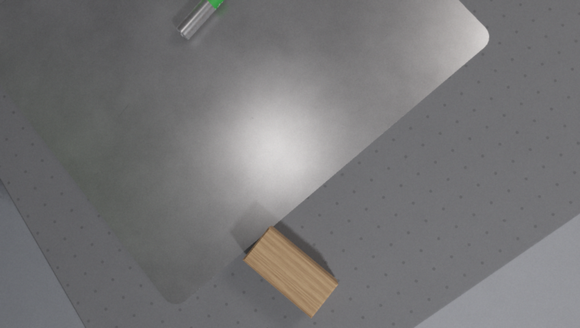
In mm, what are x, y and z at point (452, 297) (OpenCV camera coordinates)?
(135, 111, 343)

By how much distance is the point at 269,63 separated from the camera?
37.2 centimetres

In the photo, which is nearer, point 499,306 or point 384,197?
point 384,197

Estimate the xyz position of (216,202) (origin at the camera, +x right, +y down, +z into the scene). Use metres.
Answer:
(-0.064, 0.034, 0.361)

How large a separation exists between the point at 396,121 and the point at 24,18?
35.7 centimetres

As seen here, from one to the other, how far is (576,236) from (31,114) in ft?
3.651

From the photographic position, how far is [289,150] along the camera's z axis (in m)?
0.363

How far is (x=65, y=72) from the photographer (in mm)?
381

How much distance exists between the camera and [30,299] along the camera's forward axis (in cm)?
102.9

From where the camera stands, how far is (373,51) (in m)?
0.368

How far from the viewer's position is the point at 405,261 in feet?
1.143

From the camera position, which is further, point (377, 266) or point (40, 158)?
point (40, 158)

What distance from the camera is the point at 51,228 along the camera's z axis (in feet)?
1.205

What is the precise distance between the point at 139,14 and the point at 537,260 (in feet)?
3.298

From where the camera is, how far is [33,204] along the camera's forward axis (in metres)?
0.370

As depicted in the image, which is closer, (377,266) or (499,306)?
(377,266)

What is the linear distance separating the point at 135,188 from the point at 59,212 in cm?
7.1
